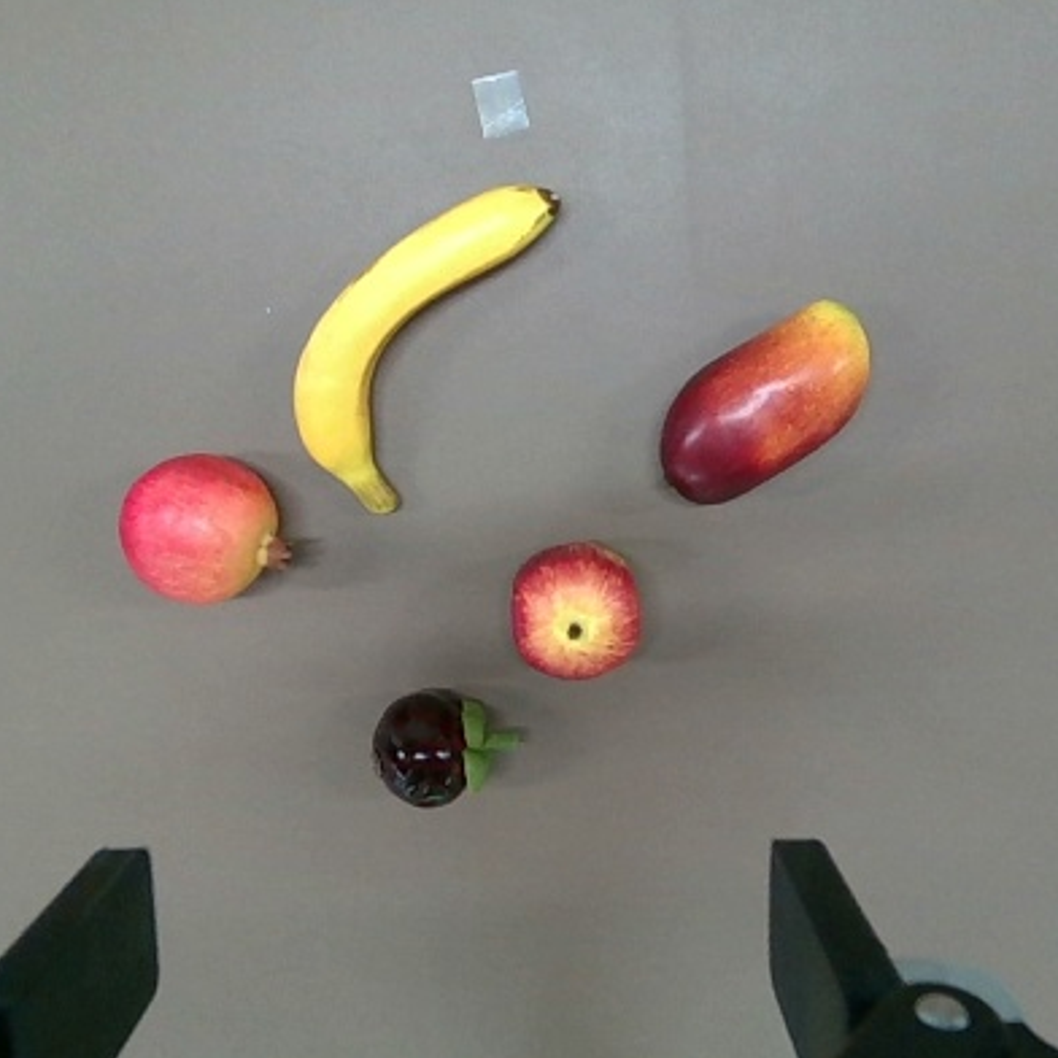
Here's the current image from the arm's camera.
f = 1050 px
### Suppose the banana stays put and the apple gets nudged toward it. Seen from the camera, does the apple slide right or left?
left

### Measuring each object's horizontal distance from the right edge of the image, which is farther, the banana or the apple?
the banana

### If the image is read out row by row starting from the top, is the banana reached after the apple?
no

